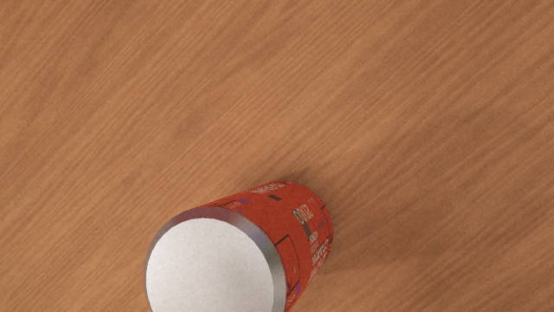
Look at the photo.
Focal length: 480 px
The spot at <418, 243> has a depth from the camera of 29.6cm.
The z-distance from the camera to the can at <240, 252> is 19.7cm.
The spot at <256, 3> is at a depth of 31.7cm.
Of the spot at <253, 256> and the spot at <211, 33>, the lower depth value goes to the spot at <253, 256>.
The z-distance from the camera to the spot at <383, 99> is 29.7cm.
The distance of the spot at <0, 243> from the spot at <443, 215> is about 33.7cm.
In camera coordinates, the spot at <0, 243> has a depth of 38.7cm.
